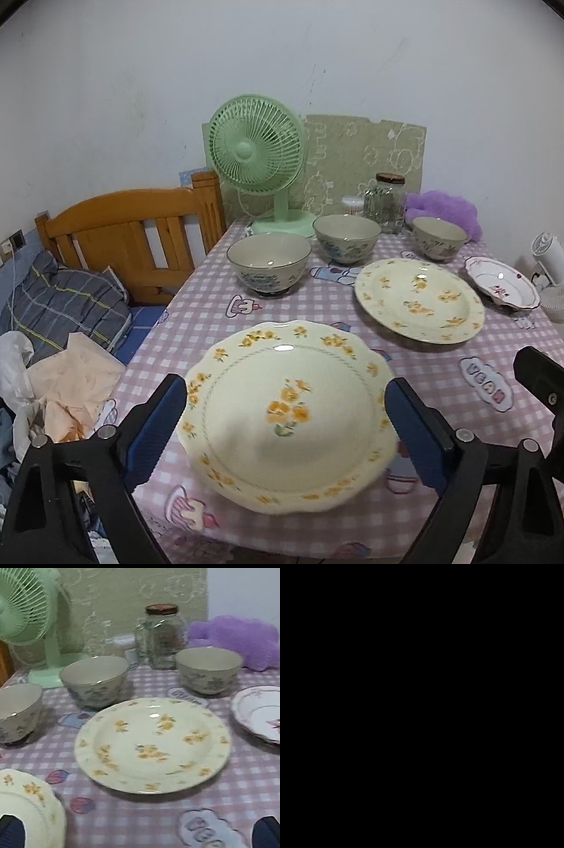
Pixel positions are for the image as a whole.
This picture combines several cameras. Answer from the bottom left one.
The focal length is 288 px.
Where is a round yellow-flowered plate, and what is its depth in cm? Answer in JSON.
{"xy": [152, 745], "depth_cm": 40.9}
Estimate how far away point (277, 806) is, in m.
0.30
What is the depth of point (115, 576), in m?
0.61
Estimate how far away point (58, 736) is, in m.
0.46
